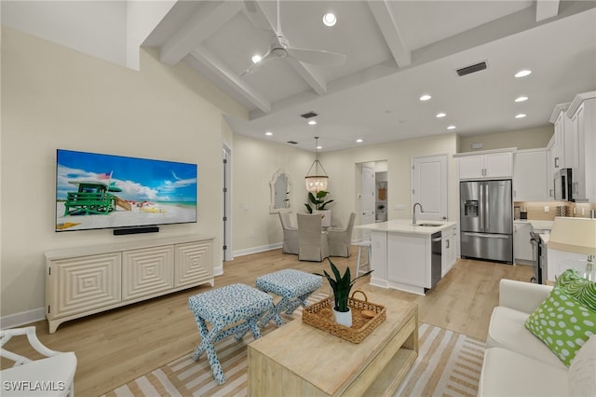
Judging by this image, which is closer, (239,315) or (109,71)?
(239,315)

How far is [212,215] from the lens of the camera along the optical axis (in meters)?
4.30

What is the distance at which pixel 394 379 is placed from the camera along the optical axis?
66.0 inches

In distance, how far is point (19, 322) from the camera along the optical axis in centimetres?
261

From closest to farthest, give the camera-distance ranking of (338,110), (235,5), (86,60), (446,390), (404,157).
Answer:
(446,390) < (235,5) < (86,60) < (338,110) < (404,157)

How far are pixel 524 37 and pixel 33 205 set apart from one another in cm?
525

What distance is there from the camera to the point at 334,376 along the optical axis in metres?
1.17

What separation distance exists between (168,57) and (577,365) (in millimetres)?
4657

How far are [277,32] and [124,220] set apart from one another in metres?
2.85

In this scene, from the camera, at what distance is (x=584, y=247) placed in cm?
155

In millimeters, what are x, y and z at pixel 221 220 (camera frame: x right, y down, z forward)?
(-1351, 385, 4488)

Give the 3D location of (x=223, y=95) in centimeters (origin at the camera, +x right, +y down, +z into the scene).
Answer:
(-131, -180, 447)

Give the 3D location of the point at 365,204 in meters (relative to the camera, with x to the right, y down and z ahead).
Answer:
(2.04, 0.18, 7.70)

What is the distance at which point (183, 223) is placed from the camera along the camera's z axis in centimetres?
383

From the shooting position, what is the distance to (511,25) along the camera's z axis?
2453mm

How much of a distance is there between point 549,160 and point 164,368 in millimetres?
6644

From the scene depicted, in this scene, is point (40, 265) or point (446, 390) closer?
point (446, 390)

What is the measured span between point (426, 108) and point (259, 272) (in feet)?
13.0

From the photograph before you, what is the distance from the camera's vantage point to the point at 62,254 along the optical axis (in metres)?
2.56

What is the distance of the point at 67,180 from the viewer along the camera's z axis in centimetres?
281

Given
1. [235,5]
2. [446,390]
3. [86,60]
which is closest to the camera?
[446,390]

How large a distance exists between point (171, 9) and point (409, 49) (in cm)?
271

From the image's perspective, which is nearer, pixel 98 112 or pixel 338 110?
pixel 98 112
